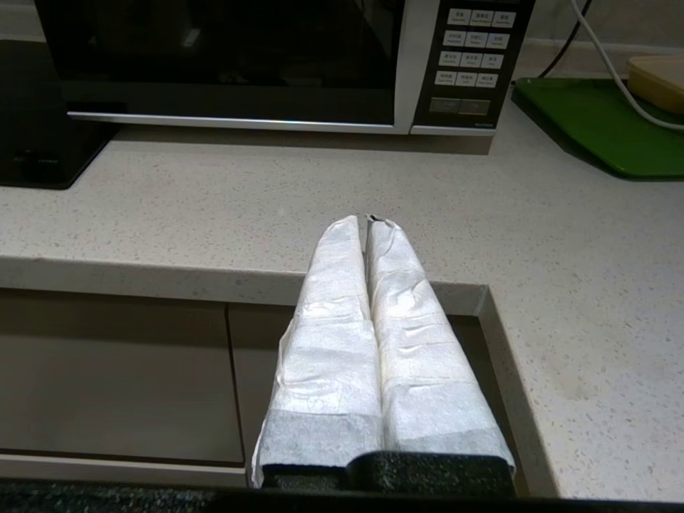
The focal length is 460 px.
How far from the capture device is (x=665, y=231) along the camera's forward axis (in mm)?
454

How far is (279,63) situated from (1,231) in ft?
1.01

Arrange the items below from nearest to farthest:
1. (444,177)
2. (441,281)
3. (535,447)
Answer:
1. (535,447)
2. (441,281)
3. (444,177)

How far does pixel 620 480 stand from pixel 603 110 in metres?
0.56

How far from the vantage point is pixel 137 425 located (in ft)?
1.89

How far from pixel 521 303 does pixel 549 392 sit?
83mm

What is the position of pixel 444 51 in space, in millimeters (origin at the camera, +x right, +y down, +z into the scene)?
(99, -198, 449)

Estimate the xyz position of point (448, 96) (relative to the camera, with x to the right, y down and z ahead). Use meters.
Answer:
(0.108, -0.164, 0.477)

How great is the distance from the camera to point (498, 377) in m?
0.35

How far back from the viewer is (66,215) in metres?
0.42

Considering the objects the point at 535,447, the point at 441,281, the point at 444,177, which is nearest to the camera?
the point at 535,447

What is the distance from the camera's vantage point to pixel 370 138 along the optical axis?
0.56 m

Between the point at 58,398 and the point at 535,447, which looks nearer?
the point at 535,447

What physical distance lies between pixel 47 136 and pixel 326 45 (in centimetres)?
33.4

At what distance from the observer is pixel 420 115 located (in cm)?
49.1

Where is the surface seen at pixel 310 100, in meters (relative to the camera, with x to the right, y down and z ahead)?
(-0.035, -0.167, 0.490)

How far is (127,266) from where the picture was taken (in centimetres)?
37.8

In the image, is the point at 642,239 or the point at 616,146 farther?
the point at 616,146

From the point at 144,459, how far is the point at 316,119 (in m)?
0.52

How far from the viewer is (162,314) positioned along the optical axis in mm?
425

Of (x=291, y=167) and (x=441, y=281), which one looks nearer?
(x=441, y=281)

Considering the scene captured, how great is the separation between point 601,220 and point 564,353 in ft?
0.62

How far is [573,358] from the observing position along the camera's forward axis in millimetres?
331
